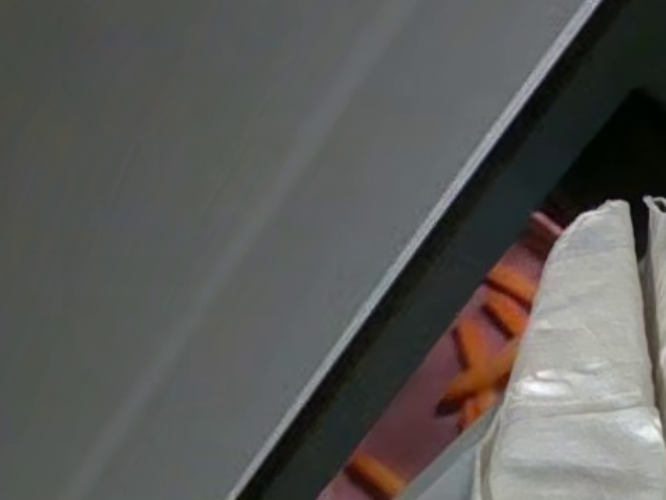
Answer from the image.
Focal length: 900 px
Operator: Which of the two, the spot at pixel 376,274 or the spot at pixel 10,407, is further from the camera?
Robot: the spot at pixel 10,407
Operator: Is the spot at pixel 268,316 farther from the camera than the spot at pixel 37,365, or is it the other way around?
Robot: the spot at pixel 37,365
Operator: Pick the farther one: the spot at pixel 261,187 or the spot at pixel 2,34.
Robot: the spot at pixel 2,34
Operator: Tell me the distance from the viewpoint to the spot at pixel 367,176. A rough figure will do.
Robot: roughly 17 cm
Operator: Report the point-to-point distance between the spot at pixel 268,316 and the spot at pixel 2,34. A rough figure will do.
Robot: roughly 19 cm
